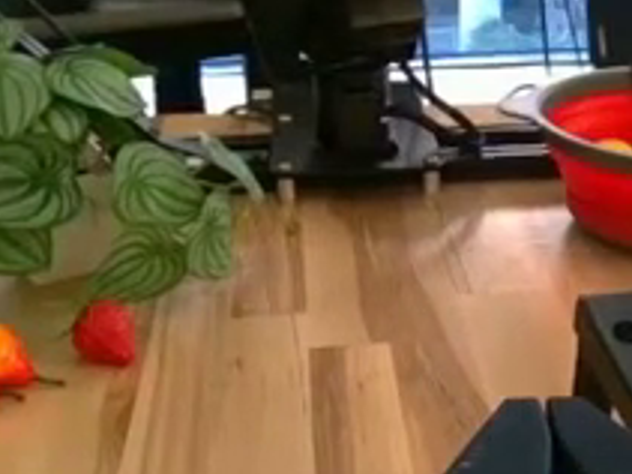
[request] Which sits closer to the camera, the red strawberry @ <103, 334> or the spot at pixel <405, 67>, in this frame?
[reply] The red strawberry @ <103, 334>
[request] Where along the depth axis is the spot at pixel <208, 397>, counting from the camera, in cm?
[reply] 51.2 cm
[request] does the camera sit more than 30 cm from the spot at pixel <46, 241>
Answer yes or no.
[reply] Yes
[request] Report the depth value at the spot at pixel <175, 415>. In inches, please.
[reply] 19.6 in
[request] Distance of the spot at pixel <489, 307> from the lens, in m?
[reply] 0.576 m
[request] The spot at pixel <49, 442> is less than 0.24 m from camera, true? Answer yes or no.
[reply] No
